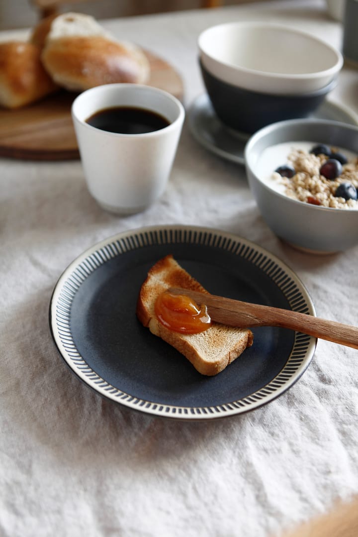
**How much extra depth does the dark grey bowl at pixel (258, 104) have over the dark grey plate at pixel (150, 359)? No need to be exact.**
Roughly 16 cm farther from the camera.

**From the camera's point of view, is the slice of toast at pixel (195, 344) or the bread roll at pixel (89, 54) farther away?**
Probably the bread roll.

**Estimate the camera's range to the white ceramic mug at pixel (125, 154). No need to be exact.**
The white ceramic mug at pixel (125, 154) sits about 64 cm away.

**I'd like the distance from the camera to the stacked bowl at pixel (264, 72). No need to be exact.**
I'd estimate 71 cm.

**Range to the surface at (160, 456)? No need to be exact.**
51 cm.

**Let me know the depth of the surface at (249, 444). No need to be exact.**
It's roughly 52 cm from the lens.

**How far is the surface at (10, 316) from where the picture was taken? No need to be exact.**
It's roughly 59 cm from the lens.

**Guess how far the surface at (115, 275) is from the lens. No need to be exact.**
Roughly 61 cm from the viewpoint.

